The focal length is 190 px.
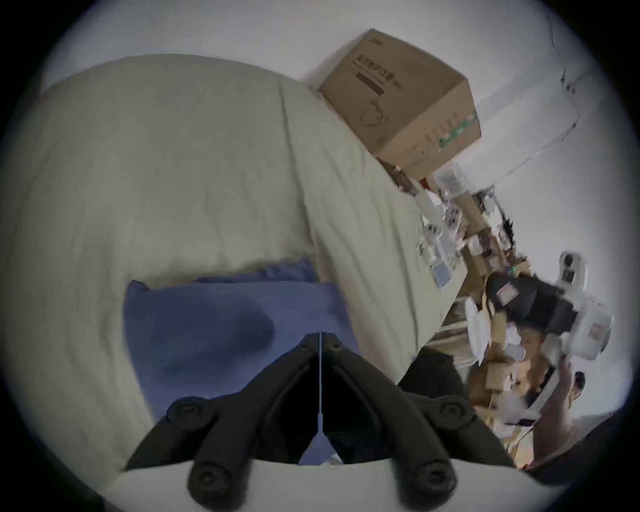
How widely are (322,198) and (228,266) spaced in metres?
0.205

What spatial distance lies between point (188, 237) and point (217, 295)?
2.85 inches

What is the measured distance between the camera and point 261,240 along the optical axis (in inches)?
8.59

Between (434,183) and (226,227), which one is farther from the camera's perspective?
(434,183)

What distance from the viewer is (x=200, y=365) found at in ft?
0.397

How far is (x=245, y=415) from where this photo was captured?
43 mm

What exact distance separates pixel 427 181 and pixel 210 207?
1144mm

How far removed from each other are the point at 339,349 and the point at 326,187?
0.311m

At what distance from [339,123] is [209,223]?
680 millimetres

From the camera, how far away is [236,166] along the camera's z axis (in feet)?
0.797

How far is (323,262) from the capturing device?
0.851 ft

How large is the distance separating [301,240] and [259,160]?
6.15 inches

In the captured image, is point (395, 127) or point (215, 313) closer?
point (215, 313)

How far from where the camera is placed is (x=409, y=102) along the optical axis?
48.1 cm

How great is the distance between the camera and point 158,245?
14.5 cm

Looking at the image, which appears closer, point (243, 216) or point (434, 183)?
point (243, 216)

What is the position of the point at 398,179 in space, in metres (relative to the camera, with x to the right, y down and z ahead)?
(0.314, -0.310, 0.681)

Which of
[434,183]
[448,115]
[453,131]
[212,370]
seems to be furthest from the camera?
[434,183]

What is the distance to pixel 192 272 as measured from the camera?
0.158 meters

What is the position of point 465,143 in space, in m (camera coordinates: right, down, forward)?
(0.741, -0.583, 0.666)

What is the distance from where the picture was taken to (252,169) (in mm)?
257

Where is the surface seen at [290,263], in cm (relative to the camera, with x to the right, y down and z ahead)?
(-3.6, 0.8, 22.6)

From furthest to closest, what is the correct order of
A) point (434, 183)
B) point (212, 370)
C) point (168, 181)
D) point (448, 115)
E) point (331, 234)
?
point (434, 183) → point (448, 115) → point (331, 234) → point (168, 181) → point (212, 370)
